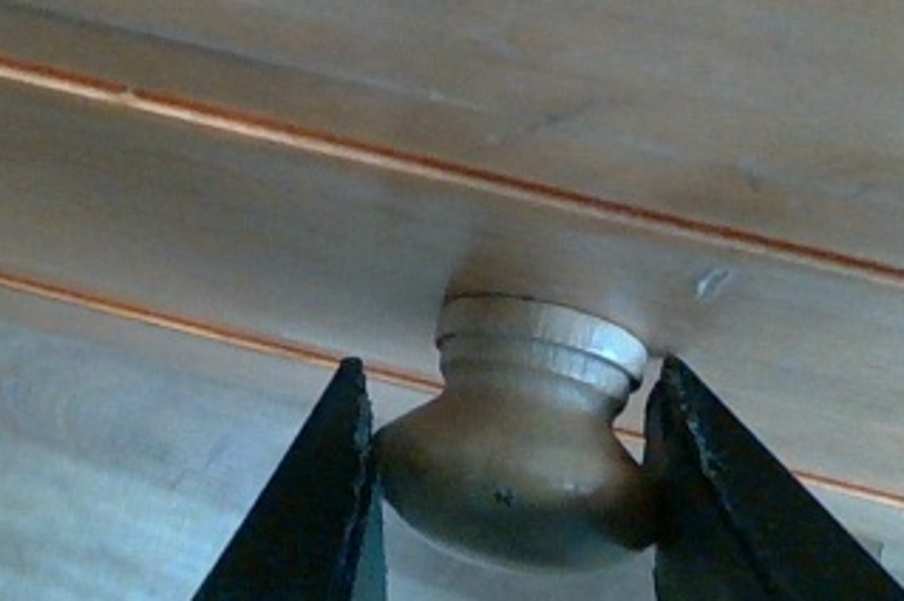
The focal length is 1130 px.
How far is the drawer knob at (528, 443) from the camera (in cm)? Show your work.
True size ≈ 2.0 cm
Opposite edges: (517, 568), (541, 303)
Size in the image = √((541 - 517)² + (568 - 303)²) = 266 px
Depth = focal length · true size / size in the image = 1130 · 2.0 / 266 = 8.5 cm
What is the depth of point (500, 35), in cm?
6.6
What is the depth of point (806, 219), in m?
0.074
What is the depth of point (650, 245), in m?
0.080
